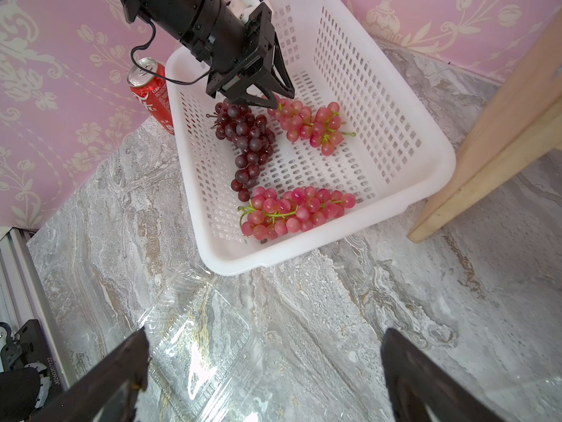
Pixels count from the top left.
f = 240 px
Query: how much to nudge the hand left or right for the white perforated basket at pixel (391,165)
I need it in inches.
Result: 6.3 in to the right
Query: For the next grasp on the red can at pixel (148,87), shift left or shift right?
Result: Left
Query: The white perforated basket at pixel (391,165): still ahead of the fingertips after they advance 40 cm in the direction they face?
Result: No
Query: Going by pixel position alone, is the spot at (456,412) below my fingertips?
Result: Yes
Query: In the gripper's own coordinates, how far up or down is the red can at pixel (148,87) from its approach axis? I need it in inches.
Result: 3.1 in up
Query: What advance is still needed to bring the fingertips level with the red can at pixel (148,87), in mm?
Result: 333 mm
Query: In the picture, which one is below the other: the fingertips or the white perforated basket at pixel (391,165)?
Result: The fingertips
